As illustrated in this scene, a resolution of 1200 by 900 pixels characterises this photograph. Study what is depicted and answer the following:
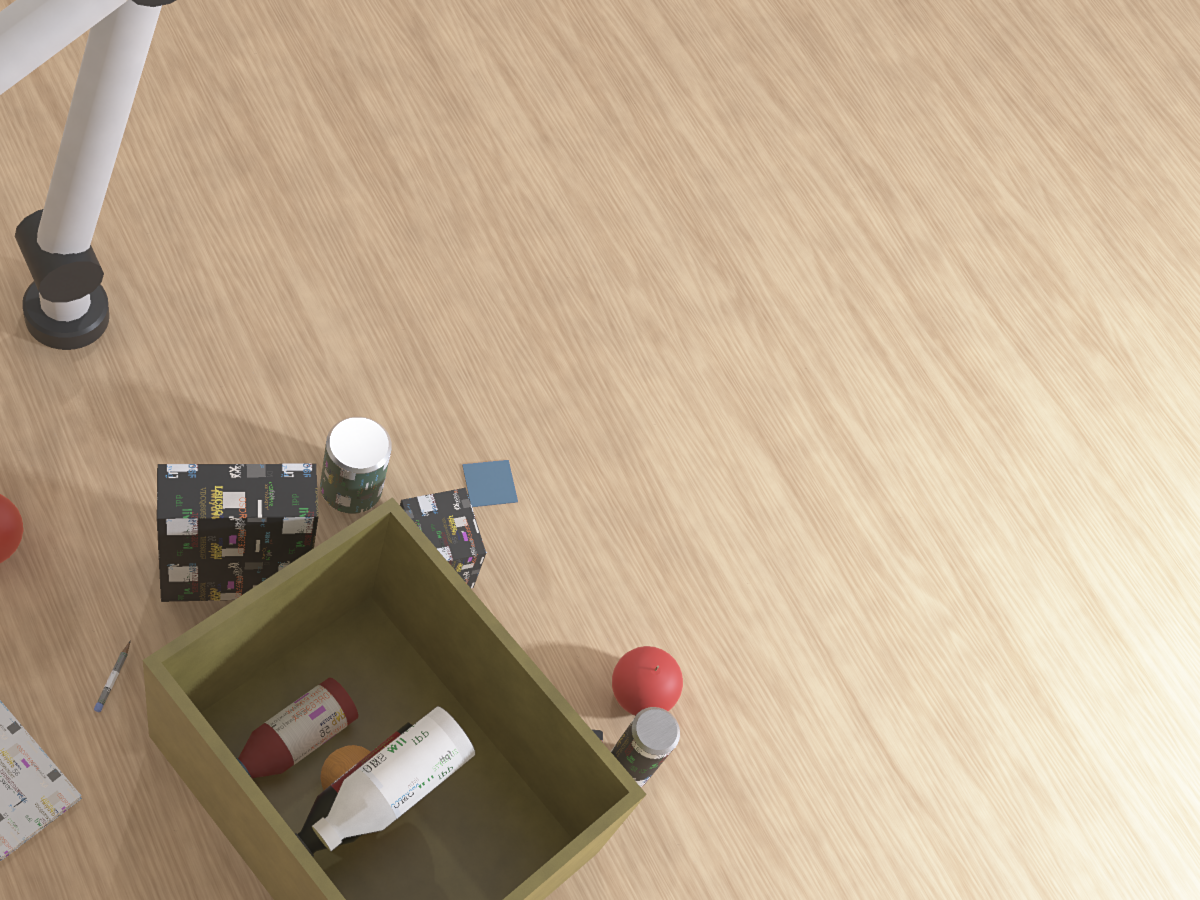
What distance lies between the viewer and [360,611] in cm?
176.1

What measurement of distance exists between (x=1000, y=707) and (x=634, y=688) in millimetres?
485

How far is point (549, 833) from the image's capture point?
168.3 centimetres

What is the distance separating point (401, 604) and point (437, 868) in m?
0.29

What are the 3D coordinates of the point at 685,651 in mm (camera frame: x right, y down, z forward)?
(102, 240, 1831)

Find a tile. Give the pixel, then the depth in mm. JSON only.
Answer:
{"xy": [490, 483], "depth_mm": 1881}

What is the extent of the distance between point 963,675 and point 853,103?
92.4 centimetres

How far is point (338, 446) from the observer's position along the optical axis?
1737 millimetres

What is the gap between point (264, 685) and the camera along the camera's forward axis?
1693mm

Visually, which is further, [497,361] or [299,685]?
[497,361]

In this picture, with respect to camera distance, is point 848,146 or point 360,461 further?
point 848,146

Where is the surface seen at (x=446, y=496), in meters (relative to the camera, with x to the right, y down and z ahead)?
(-0.175, 0.053, 1.751)

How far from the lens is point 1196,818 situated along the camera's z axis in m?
1.87

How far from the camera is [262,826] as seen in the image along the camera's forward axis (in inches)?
56.56

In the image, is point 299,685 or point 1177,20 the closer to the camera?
point 299,685

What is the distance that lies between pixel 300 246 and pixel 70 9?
2.020ft

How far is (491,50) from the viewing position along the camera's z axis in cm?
223.3

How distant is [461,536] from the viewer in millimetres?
1730

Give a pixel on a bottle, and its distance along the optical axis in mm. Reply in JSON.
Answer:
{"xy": [298, 730], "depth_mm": 1622}
